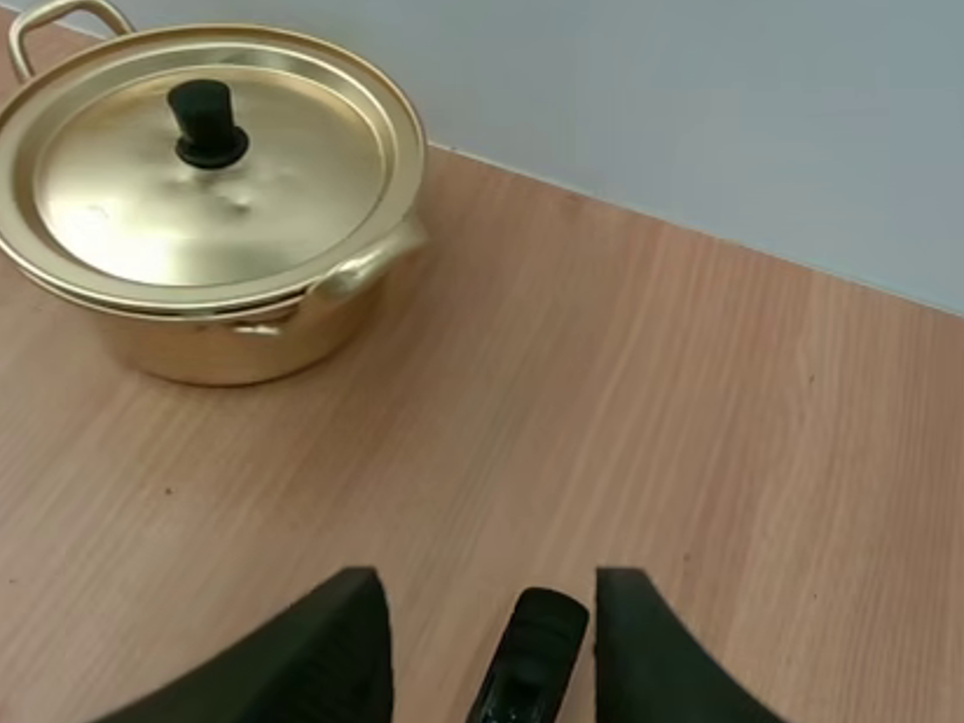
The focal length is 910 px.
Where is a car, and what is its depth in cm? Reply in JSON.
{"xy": [525, 679], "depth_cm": 30.7}
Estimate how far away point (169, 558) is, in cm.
33.4
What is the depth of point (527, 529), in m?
0.360
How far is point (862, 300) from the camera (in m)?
0.458
